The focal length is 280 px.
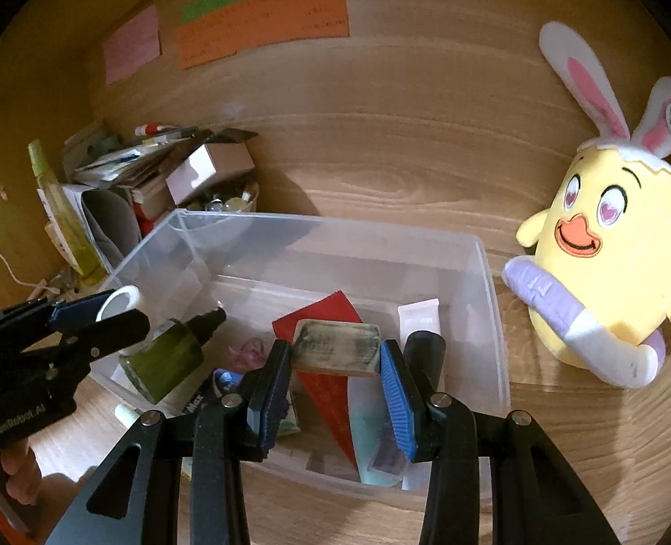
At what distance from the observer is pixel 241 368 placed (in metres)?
0.181

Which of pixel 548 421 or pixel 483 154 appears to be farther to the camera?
pixel 483 154

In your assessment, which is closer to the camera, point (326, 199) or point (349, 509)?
point (349, 509)

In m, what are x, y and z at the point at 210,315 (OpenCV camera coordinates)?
(-0.097, 0.033, 0.196)

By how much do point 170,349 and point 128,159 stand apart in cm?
20.0

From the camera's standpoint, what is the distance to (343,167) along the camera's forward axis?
268 mm

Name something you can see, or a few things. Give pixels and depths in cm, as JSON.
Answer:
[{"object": "red packet", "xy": [327, 386], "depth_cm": 15.8}, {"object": "pale tube", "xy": [376, 435], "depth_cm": 12.9}, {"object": "roll", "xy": [121, 302], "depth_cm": 13.4}, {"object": "green bottle", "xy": [164, 361], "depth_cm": 13.9}, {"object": "dark tube", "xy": [425, 355], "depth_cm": 14.6}]

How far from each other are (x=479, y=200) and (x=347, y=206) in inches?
5.57

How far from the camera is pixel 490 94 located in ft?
0.565

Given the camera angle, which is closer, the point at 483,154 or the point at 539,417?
the point at 539,417

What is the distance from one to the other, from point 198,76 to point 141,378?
0.311 meters

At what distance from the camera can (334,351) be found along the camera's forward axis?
117 mm

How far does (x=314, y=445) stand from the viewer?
5.69 inches

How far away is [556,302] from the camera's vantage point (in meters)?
0.124

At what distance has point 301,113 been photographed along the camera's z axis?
241 mm

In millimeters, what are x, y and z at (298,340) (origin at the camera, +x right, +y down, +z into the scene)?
(-16, 30, 120)

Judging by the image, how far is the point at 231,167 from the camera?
25.2 centimetres

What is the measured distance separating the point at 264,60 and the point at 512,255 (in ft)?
1.085
